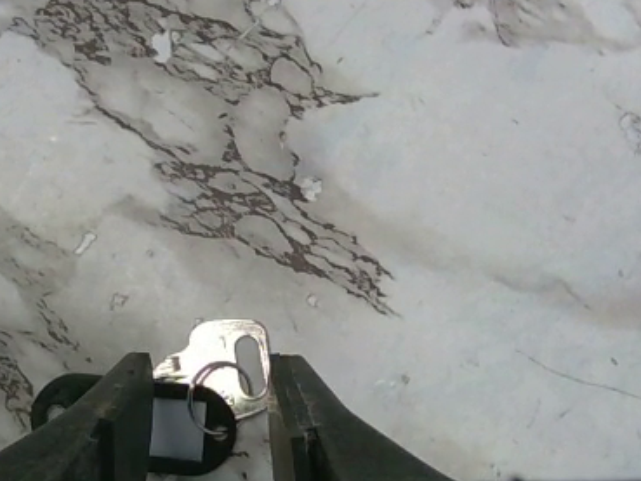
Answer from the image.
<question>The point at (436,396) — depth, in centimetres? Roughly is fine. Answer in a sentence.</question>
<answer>From the viewpoint of this photo, the point at (436,396) is 17 cm away.</answer>
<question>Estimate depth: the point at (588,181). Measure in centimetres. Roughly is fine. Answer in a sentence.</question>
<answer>The point at (588,181) appears at a camera distance of 19 cm.</answer>
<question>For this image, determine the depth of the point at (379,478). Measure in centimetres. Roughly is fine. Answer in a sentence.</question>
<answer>From the viewpoint of this photo, the point at (379,478) is 8 cm away.</answer>
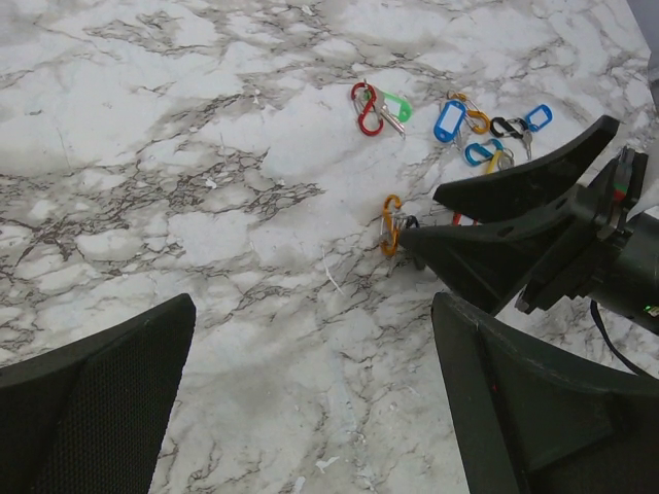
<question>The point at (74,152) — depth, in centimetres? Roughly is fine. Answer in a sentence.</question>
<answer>From the viewpoint of this photo, the point at (74,152) is 28 cm away.</answer>
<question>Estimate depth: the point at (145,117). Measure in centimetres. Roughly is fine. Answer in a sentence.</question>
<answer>The point at (145,117) appears at a camera distance of 31 cm.</answer>
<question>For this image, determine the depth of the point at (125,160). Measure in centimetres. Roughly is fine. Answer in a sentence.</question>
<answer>From the viewpoint of this photo, the point at (125,160) is 29 cm away.</answer>
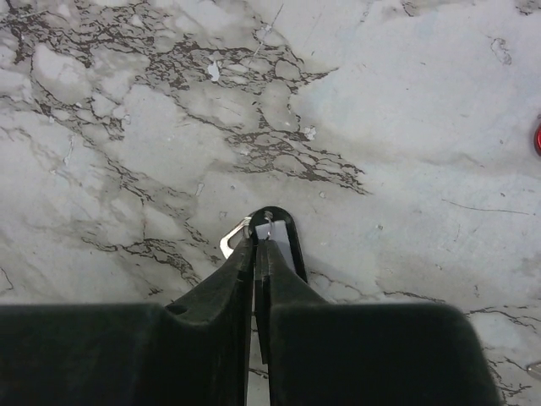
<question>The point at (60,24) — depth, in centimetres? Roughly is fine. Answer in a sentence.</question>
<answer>From the viewpoint of this photo, the point at (60,24) is 17 cm away.</answer>
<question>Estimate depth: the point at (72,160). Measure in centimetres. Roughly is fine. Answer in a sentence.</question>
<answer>The point at (72,160) appears at a camera distance of 17 cm.</answer>
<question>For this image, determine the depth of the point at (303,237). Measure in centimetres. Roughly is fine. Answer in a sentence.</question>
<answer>From the viewpoint of this photo, the point at (303,237) is 15 cm away.</answer>
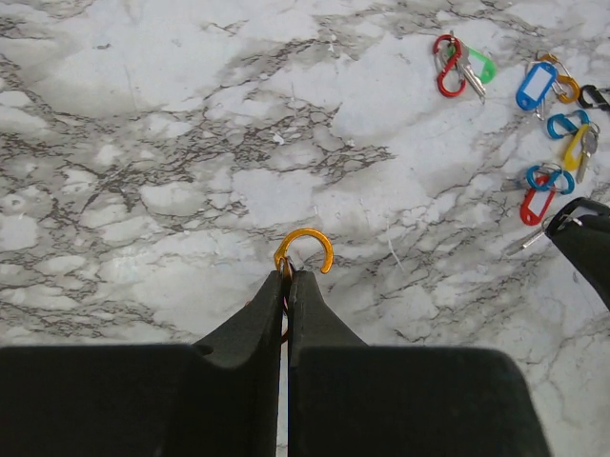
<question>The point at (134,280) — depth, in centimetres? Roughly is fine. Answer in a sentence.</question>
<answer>From the viewpoint of this photo, the point at (134,280) is 23 cm away.</answer>
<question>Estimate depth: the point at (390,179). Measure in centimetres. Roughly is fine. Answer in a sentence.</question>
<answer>The point at (390,179) appears at a camera distance of 29 cm.</answer>
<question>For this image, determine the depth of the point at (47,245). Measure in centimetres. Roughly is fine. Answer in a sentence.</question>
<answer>From the viewpoint of this photo, the point at (47,245) is 22 cm away.</answer>
